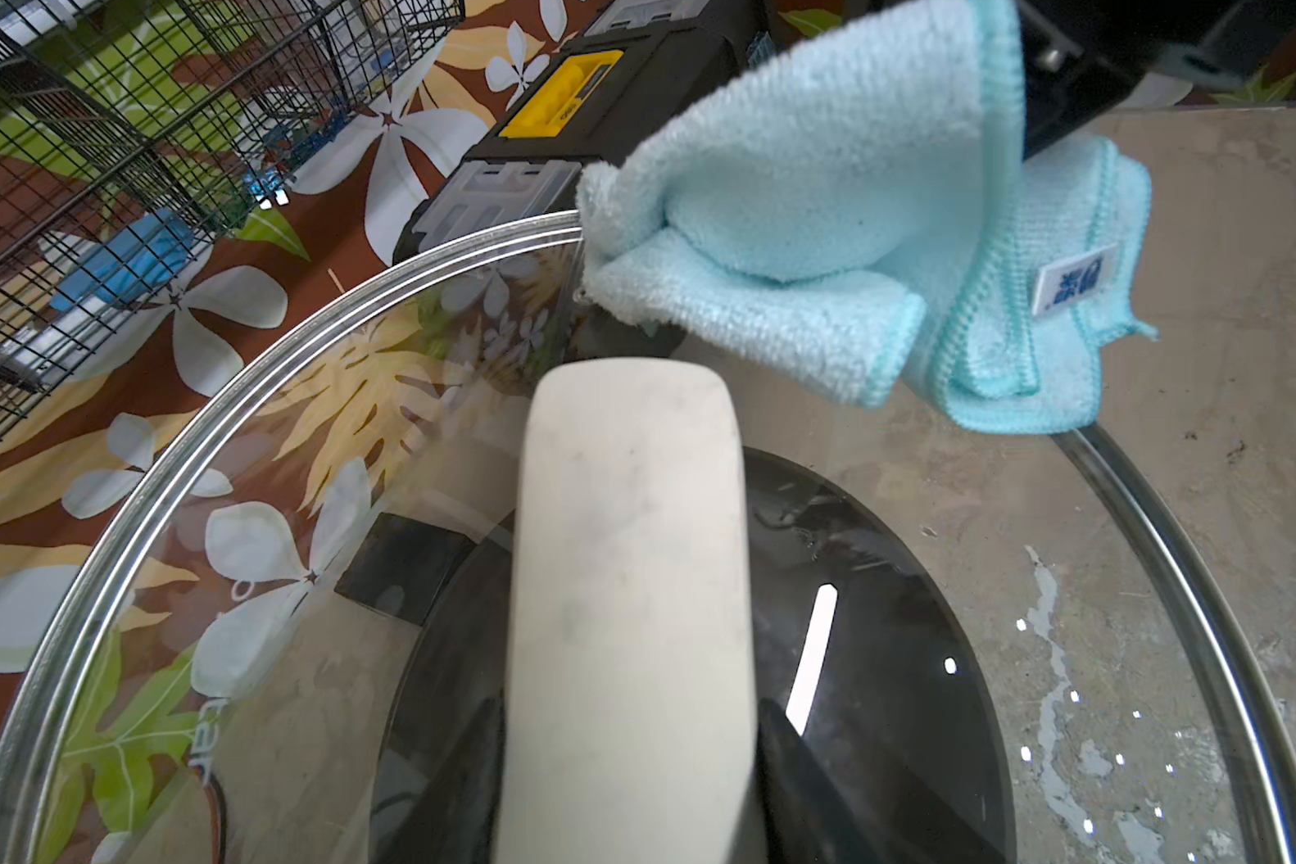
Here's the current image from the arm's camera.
In this picture, how far from the camera is the small light blue fluffy cloth at pixel column 834, row 221 in centimetres? Format: JSON
Answer:
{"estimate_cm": 12.0}
Give me a length estimate for the small light blue fluffy cloth at pixel column 834, row 221. [centimetres] Format: JSON
Answer:
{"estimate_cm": 15.4}
